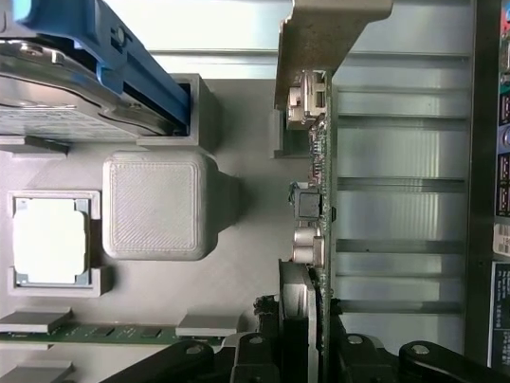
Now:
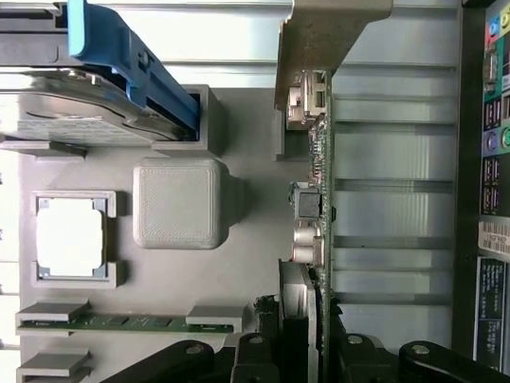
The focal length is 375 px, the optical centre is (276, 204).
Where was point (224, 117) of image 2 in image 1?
[217, 110]
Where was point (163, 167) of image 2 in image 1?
[138, 162]
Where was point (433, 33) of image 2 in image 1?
[444, 20]
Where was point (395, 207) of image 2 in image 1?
[403, 208]
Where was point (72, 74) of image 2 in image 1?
[25, 48]
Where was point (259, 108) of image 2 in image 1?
[255, 101]
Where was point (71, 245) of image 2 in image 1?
[51, 249]
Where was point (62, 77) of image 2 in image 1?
[15, 53]
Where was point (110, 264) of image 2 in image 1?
[94, 270]
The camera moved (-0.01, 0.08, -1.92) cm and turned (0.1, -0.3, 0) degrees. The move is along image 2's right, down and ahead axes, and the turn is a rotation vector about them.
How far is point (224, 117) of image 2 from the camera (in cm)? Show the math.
Match in image 1: (217, 110)
Lens distortion: small
With the camera's turn undone = (217, 110) rotated by (-0.1, 0.3, 0) degrees = (219, 111)
Disparity in y = 111 - 117 = -6 px, too small to triangulate
Depth: about 25.1 cm
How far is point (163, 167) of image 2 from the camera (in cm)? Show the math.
Match in image 1: (138, 162)
Lens distortion: small
With the camera's turn undone = (138, 162) rotated by (-0.1, 0.3, 0) degrees = (140, 163)
Disparity in x = 140 - 163 = -23 px
Pixels from centre = 140 - 276 = -136 px
Depth = (focal length * move right - pixels from centre * move ahead) / disparity = (375 * (-0.01) - (-136) * (-1.92)) / (-23) = (-3.75 - 261.12) / (-23) = -264.87 / (-23) = 11.5 cm
